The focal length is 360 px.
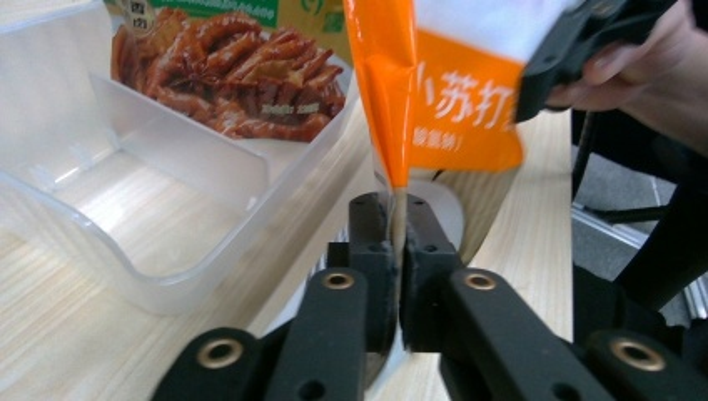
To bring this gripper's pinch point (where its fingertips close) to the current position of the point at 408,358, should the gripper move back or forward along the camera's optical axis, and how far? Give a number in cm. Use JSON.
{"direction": "forward", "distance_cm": 9.4}

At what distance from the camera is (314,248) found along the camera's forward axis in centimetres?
24.3

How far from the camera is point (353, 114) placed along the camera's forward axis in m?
0.354

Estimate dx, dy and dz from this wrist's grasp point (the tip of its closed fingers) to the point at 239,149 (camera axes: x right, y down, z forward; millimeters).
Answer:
(-72, -36, 85)

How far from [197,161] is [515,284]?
0.232 metres

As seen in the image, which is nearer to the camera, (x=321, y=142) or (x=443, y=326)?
(x=443, y=326)

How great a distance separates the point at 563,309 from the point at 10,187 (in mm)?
310

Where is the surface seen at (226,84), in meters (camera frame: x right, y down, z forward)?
(-0.086, -0.078, 0.242)

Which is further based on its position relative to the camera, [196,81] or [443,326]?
[196,81]

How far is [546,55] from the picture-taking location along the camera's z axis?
12.8 centimetres

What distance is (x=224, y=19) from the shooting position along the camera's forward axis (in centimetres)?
21.0

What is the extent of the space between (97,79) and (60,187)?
0.238ft

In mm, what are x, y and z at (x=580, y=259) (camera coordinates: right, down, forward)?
(747, 195, 1191)

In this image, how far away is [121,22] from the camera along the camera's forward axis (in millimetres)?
207

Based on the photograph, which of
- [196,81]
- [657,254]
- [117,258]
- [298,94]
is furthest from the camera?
[657,254]

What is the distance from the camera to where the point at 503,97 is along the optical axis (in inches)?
5.33

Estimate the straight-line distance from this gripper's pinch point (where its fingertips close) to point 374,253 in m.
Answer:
0.034

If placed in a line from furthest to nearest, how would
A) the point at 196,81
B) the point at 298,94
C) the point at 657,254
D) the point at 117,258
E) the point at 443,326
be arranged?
the point at 657,254
the point at 298,94
the point at 196,81
the point at 117,258
the point at 443,326

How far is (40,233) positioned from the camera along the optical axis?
0.545 feet

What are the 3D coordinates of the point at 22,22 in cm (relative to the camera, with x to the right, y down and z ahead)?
(-17.0, -9.1, 18.5)

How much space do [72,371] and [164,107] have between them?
0.458 feet

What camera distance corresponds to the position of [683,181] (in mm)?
388

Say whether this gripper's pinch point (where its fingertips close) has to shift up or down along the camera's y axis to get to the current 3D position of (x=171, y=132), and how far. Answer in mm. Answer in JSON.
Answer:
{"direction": "up", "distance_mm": 48}

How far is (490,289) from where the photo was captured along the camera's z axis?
2.70 inches

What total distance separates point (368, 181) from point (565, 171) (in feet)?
0.732

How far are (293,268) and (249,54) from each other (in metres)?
0.138

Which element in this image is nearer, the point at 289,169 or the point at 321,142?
the point at 289,169
